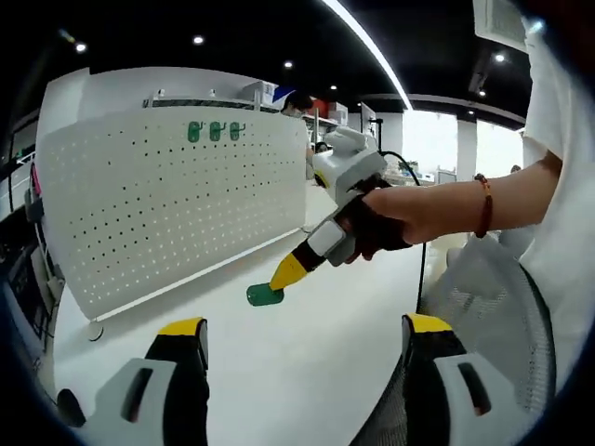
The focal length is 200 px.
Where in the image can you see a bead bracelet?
[486, 206]

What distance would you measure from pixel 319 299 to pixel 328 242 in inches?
8.33

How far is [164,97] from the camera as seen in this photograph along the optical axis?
136.2 cm

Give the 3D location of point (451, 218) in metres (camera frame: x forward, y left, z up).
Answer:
(0.160, -0.154, 0.009)

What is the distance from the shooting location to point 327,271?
43.6 centimetres

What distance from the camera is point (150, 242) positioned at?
11.78 inches

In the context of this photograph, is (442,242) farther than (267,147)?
Yes

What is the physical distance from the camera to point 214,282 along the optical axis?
38.8 centimetres

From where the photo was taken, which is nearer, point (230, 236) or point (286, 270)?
point (286, 270)

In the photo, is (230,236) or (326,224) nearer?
(326,224)

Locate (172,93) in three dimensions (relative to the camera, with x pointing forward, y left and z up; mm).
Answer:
(1799, 1802, 1865)

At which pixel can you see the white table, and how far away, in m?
(307, 362), 0.220 m

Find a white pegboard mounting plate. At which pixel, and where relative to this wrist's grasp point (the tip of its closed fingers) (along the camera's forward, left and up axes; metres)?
[177,214], offset (0.215, 0.250, 0.077)

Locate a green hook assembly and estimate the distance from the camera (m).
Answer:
(265,295), 0.206 m

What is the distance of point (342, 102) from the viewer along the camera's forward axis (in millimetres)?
4521

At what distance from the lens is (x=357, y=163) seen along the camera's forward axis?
0.186m

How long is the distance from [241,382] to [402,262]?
0.450 m

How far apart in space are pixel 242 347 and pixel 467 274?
0.360 metres

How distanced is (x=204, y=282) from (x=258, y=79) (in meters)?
3.845

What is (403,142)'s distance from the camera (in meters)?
4.507

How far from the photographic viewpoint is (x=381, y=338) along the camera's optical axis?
0.824 ft
